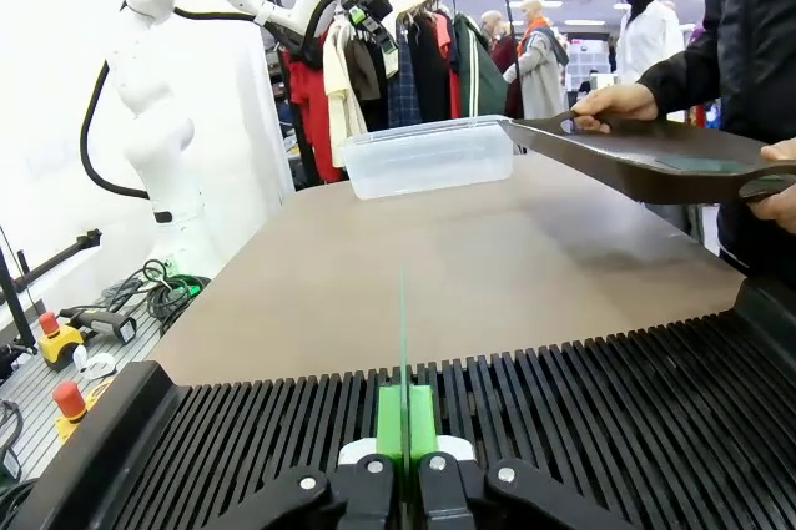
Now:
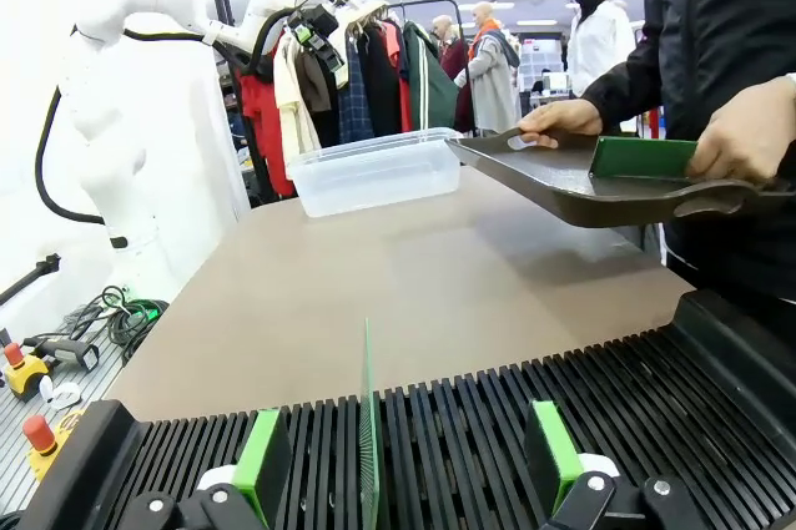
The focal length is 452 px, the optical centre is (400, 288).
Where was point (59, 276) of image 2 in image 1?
[99, 251]
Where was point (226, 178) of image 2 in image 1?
[272, 164]
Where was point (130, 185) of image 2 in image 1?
[177, 160]
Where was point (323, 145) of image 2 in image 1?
[373, 130]
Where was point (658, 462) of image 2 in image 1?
[726, 444]
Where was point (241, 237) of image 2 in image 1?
[288, 215]
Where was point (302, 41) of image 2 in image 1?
[356, 23]
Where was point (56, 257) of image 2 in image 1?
[97, 232]
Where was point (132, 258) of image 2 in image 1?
[176, 233]
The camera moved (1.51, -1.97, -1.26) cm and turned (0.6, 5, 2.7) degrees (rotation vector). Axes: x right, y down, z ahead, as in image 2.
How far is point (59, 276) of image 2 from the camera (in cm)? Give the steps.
In image 1: (99, 251)
Lens distortion: too large to triangulate
Depth ≈ 107.8 cm
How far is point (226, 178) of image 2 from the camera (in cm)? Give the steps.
In image 1: (272, 164)
Lens distortion: too large to triangulate
Depth ≈ 207.9 cm
